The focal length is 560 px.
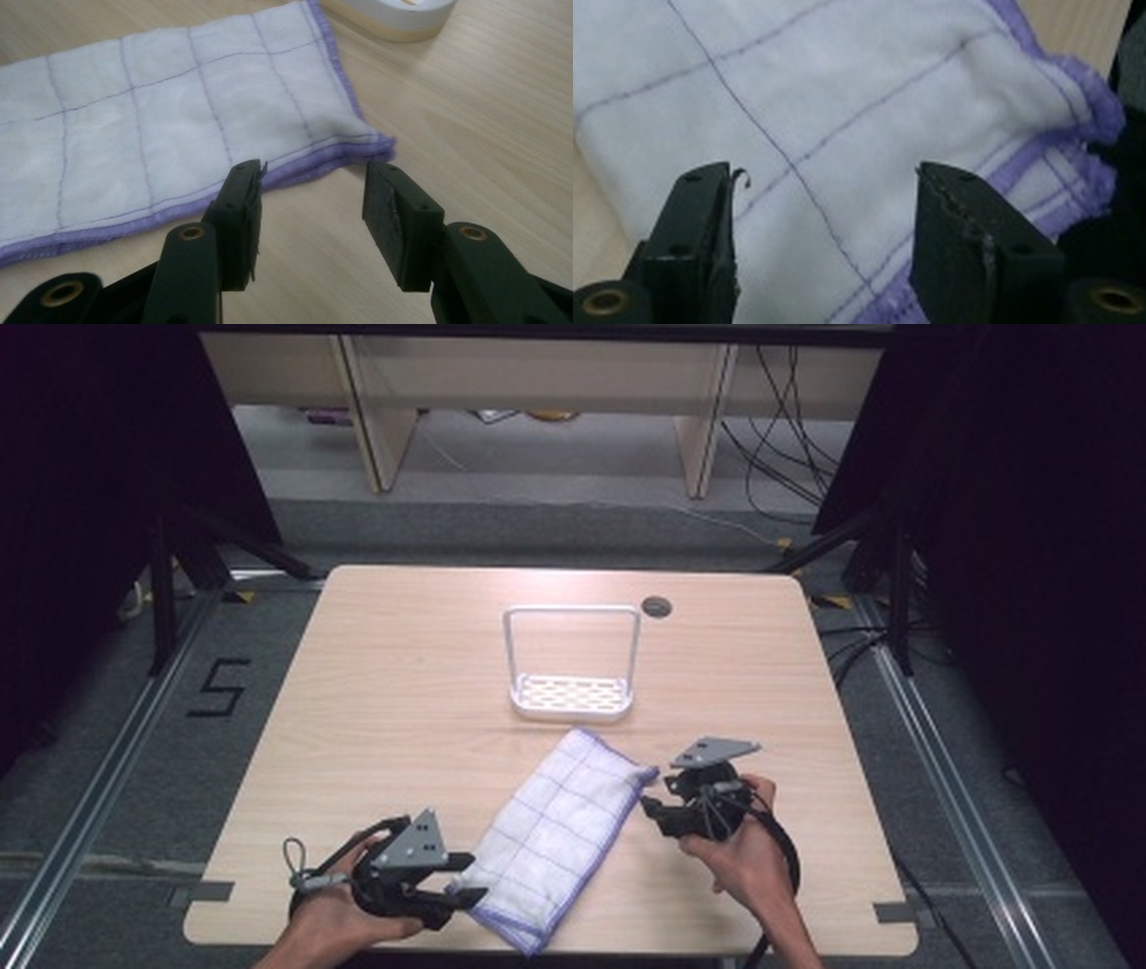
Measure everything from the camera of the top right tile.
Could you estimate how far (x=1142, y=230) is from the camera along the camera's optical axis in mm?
296

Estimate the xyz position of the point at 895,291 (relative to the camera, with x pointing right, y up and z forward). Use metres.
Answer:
(0.009, -0.035, 0.152)

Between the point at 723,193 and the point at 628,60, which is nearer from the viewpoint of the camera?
the point at 723,193

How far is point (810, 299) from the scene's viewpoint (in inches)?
5.76

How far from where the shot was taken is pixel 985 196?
9.1 centimetres

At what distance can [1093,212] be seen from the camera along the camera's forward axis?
17.5cm

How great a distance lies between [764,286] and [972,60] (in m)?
0.103

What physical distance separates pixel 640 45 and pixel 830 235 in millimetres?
87

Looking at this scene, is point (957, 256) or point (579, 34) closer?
point (957, 256)

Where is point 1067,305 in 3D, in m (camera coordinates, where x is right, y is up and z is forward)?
(0.025, -0.017, 0.071)

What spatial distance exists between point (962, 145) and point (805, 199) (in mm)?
53

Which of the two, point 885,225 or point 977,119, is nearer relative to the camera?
point 885,225

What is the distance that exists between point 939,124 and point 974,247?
0.102 m

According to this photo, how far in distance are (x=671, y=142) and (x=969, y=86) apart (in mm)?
97

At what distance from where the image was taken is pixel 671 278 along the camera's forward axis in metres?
0.070

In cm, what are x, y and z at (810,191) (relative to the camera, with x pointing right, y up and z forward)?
(-1.4, -0.9, 16.0)

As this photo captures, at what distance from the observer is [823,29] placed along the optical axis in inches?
7.43

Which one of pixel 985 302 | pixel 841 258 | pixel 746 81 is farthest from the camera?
pixel 746 81

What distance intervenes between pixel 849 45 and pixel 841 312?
8.8cm

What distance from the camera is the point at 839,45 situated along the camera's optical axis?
0.613 feet

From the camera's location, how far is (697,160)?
158 mm

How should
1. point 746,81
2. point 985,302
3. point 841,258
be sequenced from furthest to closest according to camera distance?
point 746,81
point 841,258
point 985,302

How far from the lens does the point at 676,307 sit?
70mm
